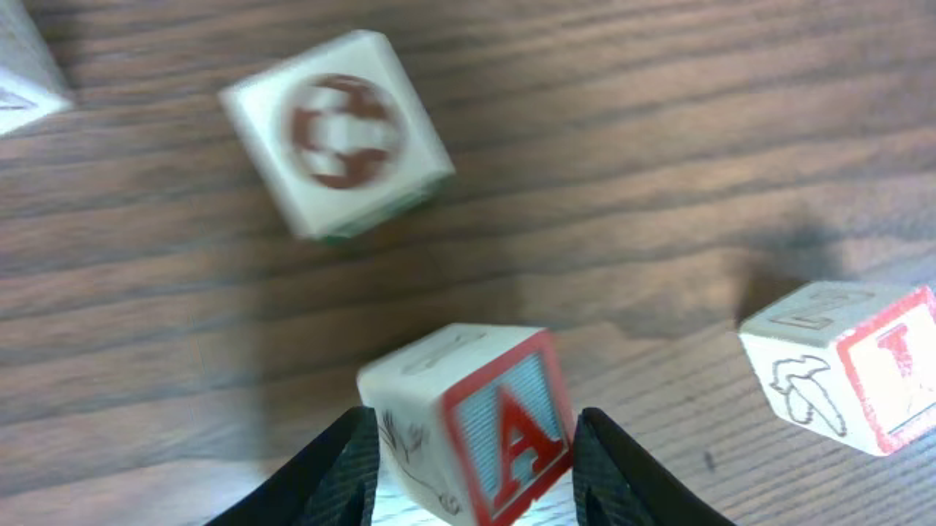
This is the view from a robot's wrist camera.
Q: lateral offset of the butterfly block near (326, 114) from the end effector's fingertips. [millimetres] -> 26 millimetres to the left.
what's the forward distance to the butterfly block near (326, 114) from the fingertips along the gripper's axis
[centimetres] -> Roughly 1.9 centimetres.
